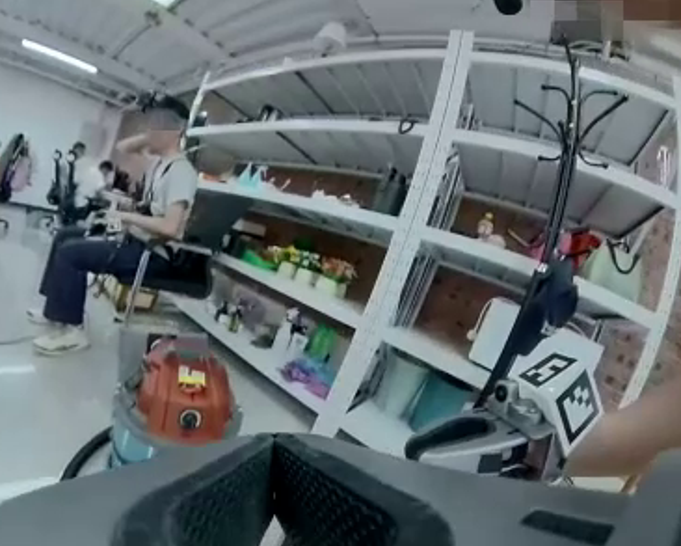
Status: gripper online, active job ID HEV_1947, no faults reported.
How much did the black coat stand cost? I can't tell the coat stand's price from a photo.
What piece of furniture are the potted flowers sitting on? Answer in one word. Shelf
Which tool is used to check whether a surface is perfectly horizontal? A spirit level
What's the depth of the vacuum cleaner at <181, 395> in this frame? 0.49 meters.
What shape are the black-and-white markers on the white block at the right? Square
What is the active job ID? HEV_1947
